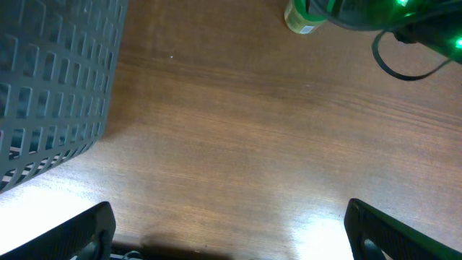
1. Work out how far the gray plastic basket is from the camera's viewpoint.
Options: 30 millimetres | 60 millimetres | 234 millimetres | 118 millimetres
234 millimetres
